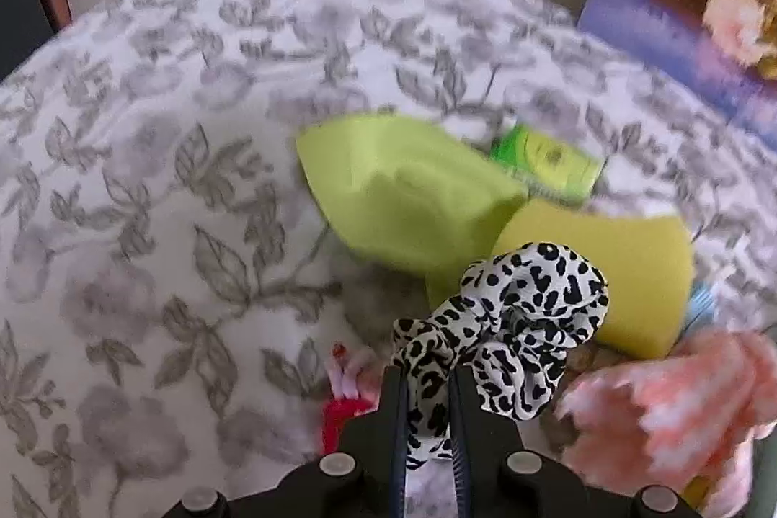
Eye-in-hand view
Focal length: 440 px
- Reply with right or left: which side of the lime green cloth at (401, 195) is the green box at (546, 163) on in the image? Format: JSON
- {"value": "right"}
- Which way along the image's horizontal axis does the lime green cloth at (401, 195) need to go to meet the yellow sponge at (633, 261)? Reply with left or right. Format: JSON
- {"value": "right"}
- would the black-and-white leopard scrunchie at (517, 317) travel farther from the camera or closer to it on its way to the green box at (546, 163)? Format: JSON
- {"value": "farther"}
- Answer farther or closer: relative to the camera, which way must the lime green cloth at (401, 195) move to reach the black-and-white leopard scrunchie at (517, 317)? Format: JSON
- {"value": "closer"}
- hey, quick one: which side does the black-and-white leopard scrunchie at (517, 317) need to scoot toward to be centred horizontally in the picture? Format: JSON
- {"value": "left"}
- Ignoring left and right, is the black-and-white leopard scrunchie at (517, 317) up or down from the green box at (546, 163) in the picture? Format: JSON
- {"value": "down"}
